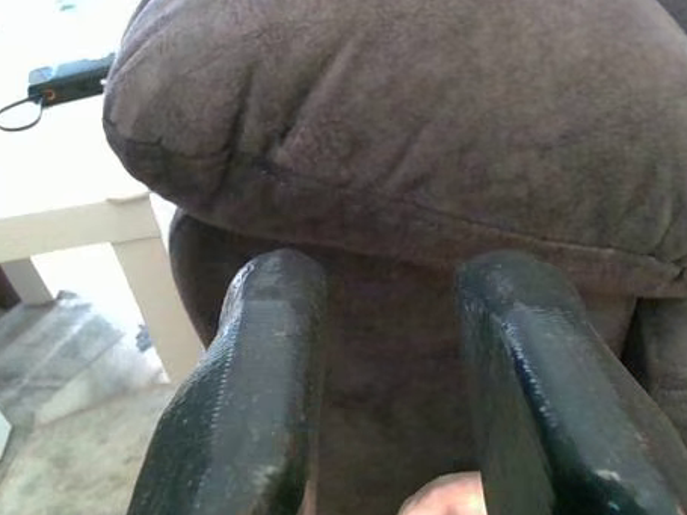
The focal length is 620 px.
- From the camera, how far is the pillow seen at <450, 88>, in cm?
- 19 cm, roughly.
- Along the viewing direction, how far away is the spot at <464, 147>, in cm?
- Roughly 19 cm.
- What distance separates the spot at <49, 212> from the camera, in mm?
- Looks like 524 mm.
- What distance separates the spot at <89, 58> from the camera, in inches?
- 29 in, roughly.
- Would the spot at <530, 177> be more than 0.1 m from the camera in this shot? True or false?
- true
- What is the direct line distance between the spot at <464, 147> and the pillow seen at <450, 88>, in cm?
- roughly 2 cm
